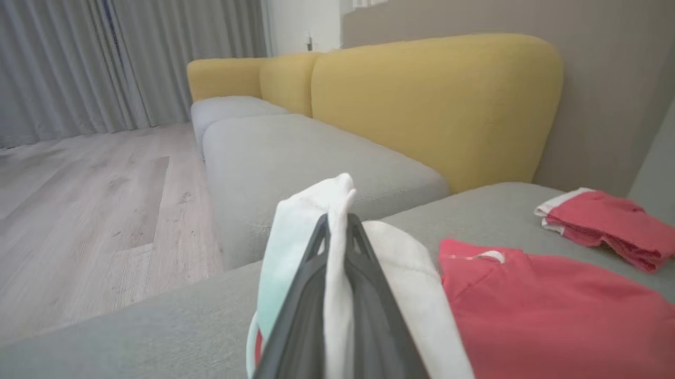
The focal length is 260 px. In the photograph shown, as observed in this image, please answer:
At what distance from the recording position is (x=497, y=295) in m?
0.232

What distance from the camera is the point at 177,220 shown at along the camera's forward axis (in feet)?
3.701

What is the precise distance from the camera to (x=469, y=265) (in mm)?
270

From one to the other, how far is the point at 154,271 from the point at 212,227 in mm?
277

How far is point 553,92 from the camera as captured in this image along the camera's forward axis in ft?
2.126

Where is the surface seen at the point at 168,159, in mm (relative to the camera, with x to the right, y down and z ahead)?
(-1239, -298, 1858)

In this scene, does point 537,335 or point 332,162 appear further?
point 332,162

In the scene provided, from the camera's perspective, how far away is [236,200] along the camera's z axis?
561 mm

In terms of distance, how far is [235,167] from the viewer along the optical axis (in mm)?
707

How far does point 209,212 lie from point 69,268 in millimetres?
513

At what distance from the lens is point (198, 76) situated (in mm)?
2236

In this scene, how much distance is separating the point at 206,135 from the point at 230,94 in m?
1.416

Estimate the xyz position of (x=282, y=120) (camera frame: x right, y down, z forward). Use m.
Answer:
(-0.254, -0.371, 1.195)

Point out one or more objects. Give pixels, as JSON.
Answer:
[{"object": "pinched white cloth", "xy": [338, 210]}]

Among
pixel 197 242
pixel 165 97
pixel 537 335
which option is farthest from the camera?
pixel 165 97

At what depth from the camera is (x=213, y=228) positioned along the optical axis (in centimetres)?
107.0

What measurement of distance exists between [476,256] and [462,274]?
4.2 centimetres

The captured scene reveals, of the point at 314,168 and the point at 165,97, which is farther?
the point at 165,97
